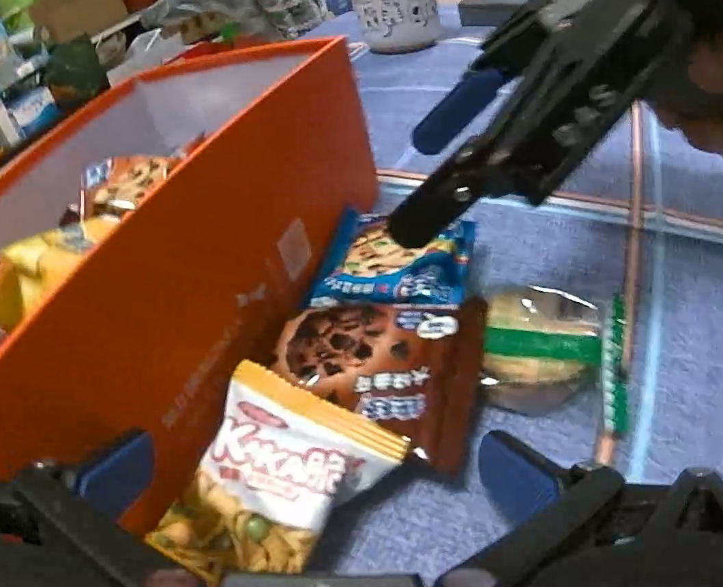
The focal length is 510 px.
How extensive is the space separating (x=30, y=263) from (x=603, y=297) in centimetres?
24.1

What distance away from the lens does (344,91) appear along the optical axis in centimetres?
24.9

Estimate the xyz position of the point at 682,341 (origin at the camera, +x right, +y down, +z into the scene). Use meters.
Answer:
(0.138, 0.019, 0.186)

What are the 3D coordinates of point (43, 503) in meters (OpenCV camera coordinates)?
(-0.055, 0.036, 0.070)

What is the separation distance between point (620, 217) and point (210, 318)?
0.215 m

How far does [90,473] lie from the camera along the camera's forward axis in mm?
96

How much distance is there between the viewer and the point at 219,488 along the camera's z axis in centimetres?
14.7

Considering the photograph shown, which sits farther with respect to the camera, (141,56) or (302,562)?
(141,56)

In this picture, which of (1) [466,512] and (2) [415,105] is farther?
(2) [415,105]

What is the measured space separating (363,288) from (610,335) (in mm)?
106

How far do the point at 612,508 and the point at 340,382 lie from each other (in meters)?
0.114

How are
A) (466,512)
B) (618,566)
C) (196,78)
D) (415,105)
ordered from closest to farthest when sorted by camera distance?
1. (618,566)
2. (466,512)
3. (196,78)
4. (415,105)

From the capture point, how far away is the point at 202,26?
1558mm

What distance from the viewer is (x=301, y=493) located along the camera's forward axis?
0.459 ft

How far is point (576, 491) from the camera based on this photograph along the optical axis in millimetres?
84

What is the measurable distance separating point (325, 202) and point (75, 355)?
0.488 ft

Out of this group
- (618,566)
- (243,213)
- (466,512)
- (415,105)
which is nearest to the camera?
(618,566)

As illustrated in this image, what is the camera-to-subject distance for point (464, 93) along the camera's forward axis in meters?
0.226

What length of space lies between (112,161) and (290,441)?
0.188 metres

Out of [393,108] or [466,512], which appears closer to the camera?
[466,512]

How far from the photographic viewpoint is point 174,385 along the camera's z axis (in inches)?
6.57

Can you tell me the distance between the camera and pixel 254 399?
17.3 centimetres

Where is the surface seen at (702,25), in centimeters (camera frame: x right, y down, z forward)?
(11.8, -9.1, 12.6)
